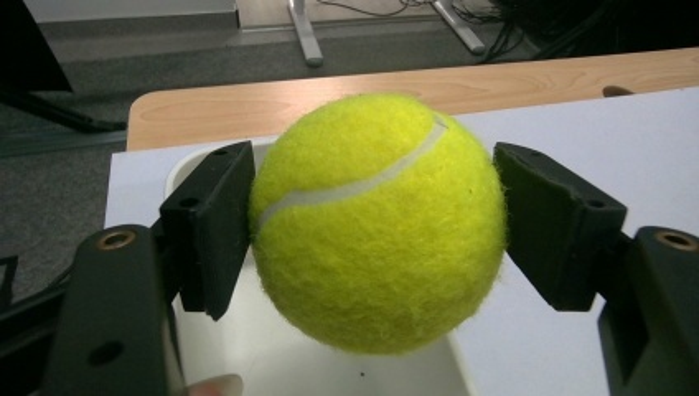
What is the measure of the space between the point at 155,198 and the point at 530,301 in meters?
0.27

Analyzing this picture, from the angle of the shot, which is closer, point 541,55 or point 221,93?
point 221,93

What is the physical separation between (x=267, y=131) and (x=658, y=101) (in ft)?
1.42

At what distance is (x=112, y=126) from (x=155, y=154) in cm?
106.4

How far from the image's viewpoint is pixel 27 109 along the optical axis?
100.6 centimetres

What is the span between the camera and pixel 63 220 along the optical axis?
0.95m

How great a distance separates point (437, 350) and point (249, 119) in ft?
0.89

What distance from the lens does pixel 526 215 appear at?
8.9cm

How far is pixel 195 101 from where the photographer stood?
0.34 metres

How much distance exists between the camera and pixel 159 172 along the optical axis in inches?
10.51

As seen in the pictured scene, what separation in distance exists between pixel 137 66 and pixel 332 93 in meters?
1.34

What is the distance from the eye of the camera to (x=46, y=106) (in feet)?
3.36

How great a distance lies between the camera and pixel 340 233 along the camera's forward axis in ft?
0.24

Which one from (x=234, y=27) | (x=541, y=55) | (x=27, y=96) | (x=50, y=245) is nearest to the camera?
(x=50, y=245)

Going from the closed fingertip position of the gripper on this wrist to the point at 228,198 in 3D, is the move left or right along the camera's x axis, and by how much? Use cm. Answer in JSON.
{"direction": "left", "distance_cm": 3.4}

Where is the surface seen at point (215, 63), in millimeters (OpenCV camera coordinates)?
(-543, -545, 1441)

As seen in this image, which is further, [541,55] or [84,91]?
[541,55]

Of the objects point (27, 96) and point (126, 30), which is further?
point (126, 30)

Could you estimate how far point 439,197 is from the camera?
0.240 feet

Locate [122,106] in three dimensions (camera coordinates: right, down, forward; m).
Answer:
(-0.787, -0.319, 1.233)

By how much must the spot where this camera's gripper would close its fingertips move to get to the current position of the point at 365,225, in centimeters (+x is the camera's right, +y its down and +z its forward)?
(-0.1, 1.0, -3.5)

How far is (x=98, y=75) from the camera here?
4.307 ft

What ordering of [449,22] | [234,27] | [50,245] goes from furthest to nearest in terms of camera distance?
[449,22], [234,27], [50,245]

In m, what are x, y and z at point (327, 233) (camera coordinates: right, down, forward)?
(-0.005, 0.007, 0.075)

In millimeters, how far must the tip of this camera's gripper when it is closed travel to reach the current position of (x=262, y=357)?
144

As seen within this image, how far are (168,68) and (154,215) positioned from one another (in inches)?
54.31

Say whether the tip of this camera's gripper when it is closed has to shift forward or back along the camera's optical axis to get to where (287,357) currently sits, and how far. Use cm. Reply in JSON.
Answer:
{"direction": "forward", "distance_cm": 9.5}
